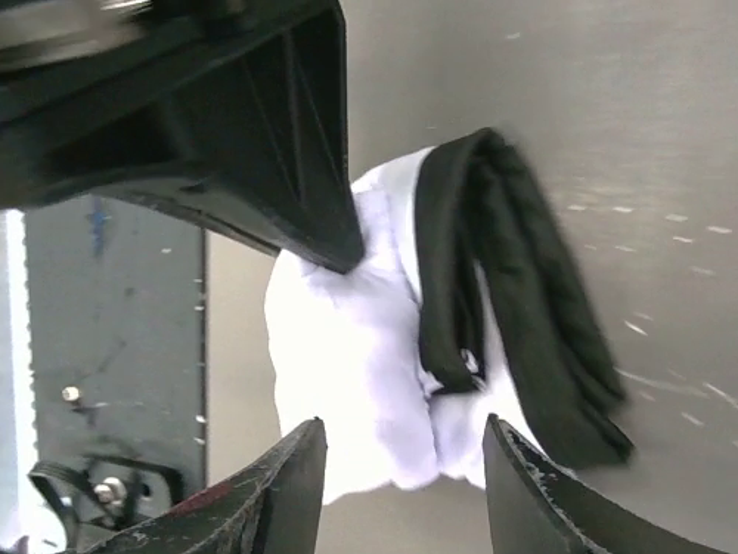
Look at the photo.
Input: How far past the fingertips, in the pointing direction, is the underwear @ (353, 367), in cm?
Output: The underwear @ (353, 367) is 3 cm ahead.
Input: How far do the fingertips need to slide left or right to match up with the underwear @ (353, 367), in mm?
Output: For the underwear @ (353, 367): 17 mm to the left.
